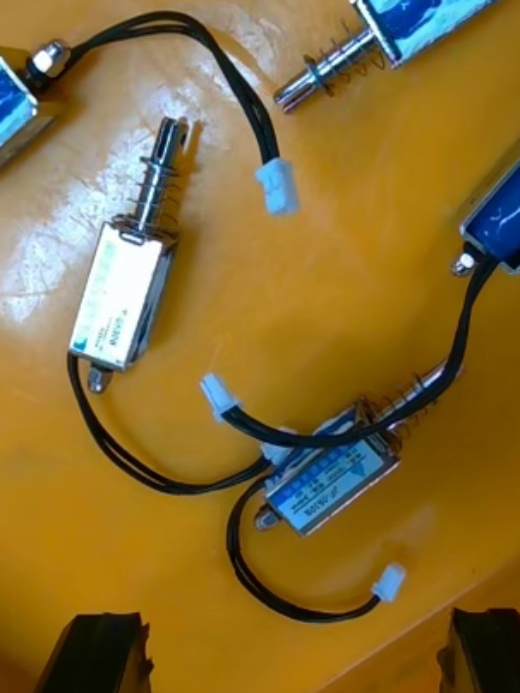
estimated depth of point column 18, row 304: 0.162m
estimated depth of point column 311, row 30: 0.133m
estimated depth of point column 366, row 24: 0.120m
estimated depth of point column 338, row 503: 0.151m
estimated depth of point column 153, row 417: 0.167m
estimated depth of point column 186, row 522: 0.175m
